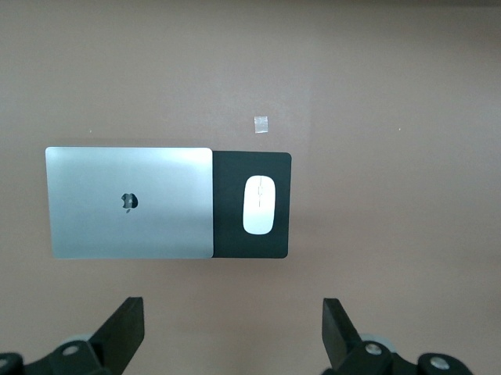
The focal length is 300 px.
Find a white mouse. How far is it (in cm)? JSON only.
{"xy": [260, 187], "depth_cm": 57.8}
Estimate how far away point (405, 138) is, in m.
0.580
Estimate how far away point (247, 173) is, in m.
0.576
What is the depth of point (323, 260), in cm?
60.4
